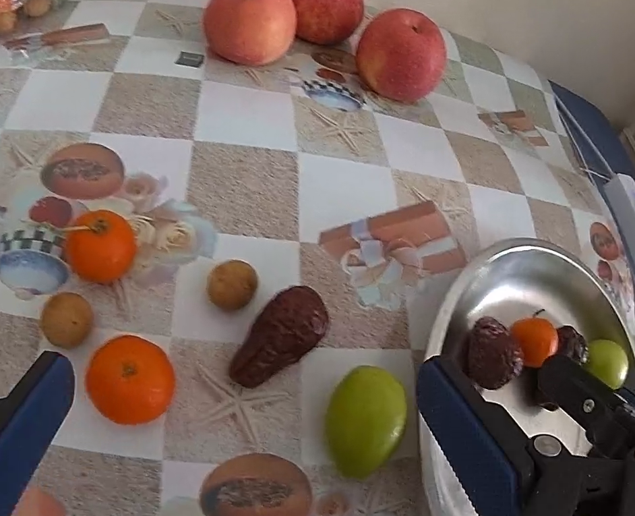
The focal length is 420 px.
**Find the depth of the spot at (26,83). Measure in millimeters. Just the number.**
222

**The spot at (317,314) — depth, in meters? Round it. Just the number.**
0.19

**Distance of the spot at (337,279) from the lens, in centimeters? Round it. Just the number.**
24

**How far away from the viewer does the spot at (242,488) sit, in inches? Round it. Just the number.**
7

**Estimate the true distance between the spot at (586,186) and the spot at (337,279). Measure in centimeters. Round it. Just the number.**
33

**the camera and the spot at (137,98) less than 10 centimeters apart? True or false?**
false

